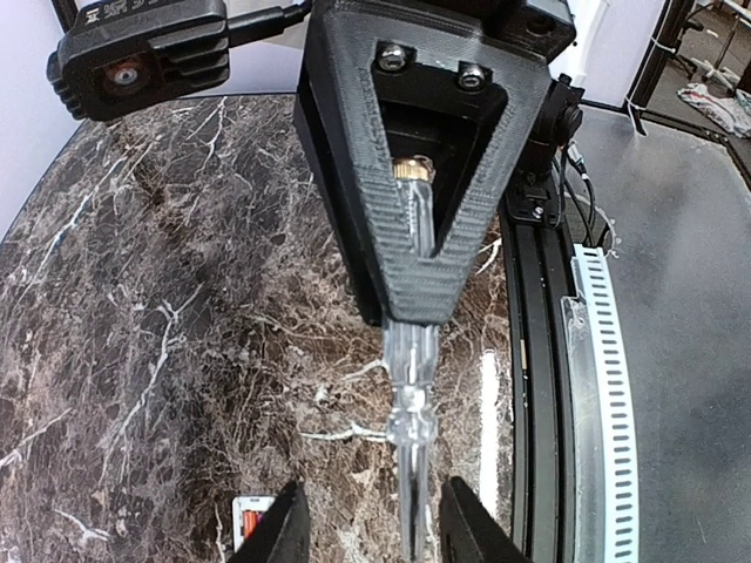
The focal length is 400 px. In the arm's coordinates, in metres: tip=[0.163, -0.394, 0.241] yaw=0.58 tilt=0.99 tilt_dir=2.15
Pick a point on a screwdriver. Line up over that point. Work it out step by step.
Screwdriver: pixel (412, 398)
Spot straight below the gripper: (371, 509)
Offset right in the image ≈ 0.009 m
Offset up in the image ≈ 0.023 m
Image right, in the arm's axes = (cos(yaw), sin(yaw)) = (cos(0.58), sin(0.58)) = (0.836, 0.548)
Image up, in the arm's axes = (-sin(yaw), cos(yaw)) = (-0.548, 0.836)
Move = offset right × image right + offset up × image up = 0.009 × (0.836, 0.548) + 0.023 × (-0.548, 0.836) = (-0.005, 0.024) m
Goal = tip + move = (0.163, -0.394) + (-0.005, 0.024) = (0.158, -0.370) m
Length of the move = √((-0.005)² + 0.024²) = 0.025 m
Lined up before the move (within 0.02 m)? 0.025 ≥ 0.02, so no
